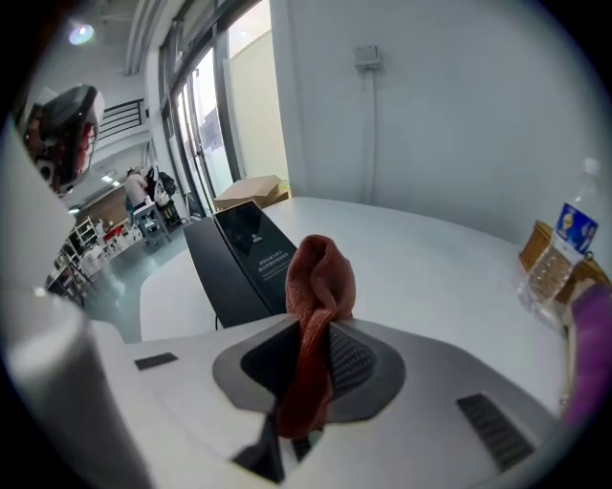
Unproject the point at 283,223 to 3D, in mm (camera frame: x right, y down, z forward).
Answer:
(-69, -53, 384)

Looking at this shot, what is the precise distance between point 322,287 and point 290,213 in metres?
0.364

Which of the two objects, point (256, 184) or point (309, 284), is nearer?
point (309, 284)

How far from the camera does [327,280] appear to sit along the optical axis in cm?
10.2

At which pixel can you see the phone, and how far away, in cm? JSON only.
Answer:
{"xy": [241, 259], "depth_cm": 15.4}

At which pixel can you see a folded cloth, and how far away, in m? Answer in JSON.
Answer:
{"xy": [313, 307], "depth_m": 0.099}

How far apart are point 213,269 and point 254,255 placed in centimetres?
4.9

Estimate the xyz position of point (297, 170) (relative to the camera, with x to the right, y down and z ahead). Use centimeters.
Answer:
(-4.7, -31.2, 57.4)

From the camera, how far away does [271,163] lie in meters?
1.039

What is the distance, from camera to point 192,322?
16.1cm

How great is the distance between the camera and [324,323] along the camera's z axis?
0.093 meters

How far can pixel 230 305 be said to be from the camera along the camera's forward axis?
12.4 centimetres

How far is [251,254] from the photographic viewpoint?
6.34 inches

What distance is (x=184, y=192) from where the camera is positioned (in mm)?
2435

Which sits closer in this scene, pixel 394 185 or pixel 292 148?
pixel 394 185

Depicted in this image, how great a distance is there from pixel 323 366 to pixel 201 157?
2.224 m

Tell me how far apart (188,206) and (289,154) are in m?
3.289

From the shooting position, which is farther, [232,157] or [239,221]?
[232,157]

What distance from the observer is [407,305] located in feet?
0.524
